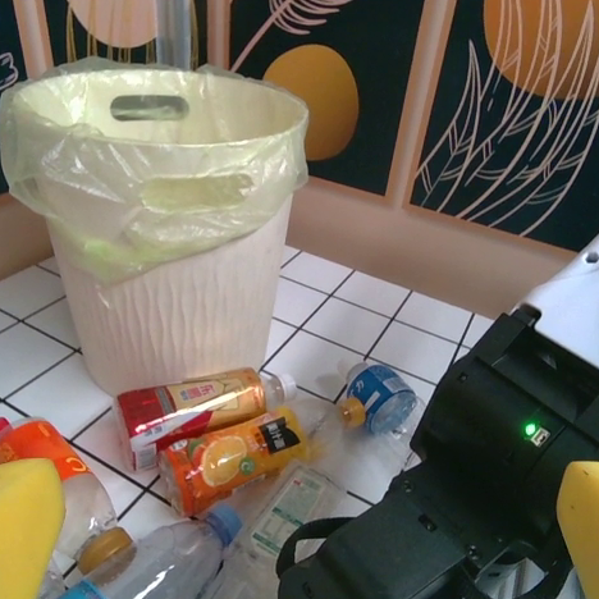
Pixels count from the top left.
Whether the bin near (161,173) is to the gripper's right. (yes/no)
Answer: no
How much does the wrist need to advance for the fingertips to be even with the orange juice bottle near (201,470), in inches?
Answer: around 9.8 in
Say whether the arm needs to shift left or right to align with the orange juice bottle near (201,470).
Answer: left
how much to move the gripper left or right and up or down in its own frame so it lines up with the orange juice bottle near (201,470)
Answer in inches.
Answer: left: 3.5 in, down: 9.6 in
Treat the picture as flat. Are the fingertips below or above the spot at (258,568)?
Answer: above
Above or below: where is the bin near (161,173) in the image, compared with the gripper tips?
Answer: above
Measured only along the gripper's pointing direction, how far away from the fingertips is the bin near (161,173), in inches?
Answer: around 12.3 in
